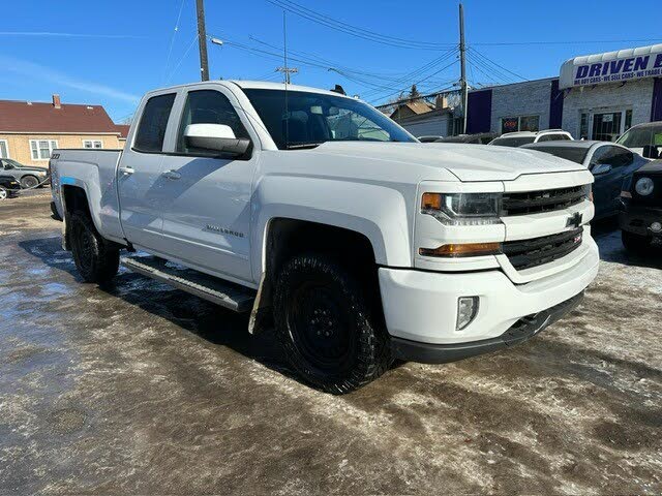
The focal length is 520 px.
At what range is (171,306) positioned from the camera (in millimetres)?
5312

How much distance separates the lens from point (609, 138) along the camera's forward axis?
1988cm

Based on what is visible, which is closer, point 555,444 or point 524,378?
point 555,444

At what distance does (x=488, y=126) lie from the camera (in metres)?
24.5

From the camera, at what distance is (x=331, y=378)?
10.5 ft

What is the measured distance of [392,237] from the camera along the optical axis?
103 inches

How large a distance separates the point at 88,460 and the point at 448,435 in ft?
6.19

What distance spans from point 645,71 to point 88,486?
69.0ft

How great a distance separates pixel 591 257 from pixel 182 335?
325 centimetres

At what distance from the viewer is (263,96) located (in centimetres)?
382

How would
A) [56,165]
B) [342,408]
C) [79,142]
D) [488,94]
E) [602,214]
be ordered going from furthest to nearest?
[79,142] → [488,94] → [602,214] → [56,165] → [342,408]

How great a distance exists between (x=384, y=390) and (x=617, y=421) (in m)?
1.33

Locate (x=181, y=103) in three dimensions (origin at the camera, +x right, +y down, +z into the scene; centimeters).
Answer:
(-125, -121, 434)

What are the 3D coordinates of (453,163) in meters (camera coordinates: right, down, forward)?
(0.64, -0.44, 2.68)

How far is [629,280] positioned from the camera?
18.7 ft

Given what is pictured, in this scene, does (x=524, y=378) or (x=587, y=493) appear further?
(x=524, y=378)

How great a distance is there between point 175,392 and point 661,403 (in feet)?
9.84

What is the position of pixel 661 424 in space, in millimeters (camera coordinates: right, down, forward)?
(1825, 974, 2859)

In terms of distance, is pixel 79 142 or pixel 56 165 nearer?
pixel 56 165

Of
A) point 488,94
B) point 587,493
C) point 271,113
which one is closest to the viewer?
point 587,493

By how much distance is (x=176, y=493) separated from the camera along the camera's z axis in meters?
2.39

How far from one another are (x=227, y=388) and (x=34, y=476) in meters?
1.18

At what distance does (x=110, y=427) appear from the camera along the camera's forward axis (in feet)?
9.78
